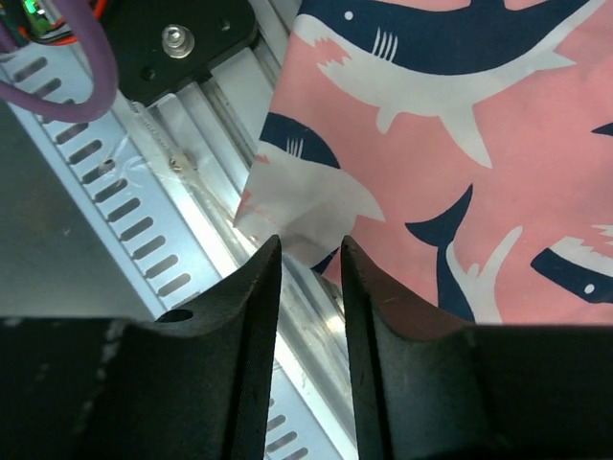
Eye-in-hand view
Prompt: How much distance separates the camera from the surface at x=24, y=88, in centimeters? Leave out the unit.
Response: 17.8

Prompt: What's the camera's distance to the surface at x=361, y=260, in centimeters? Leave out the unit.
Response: 12.0

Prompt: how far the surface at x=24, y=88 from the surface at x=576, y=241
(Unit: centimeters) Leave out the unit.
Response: 25.8

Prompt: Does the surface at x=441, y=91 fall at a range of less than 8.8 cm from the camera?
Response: no

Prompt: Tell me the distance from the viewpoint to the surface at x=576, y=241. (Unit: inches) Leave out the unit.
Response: 6.7

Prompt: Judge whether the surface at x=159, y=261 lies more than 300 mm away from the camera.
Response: no

